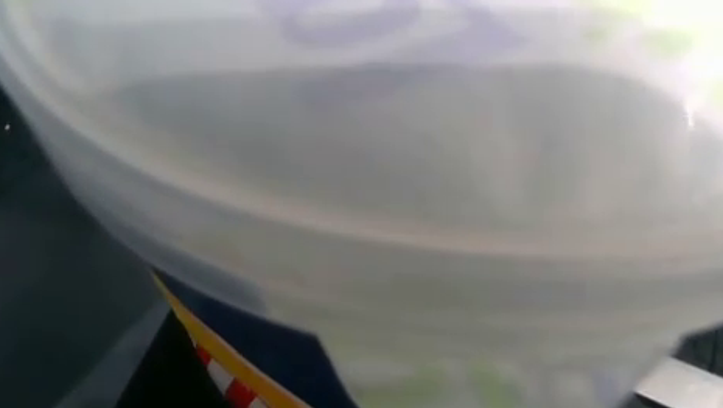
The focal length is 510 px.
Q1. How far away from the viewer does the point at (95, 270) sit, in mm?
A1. It's 311mm away.

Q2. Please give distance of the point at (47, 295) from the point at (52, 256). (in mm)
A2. Around 29mm, point to point.

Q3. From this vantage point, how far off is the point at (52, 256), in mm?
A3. Roughly 312mm from the viewpoint.

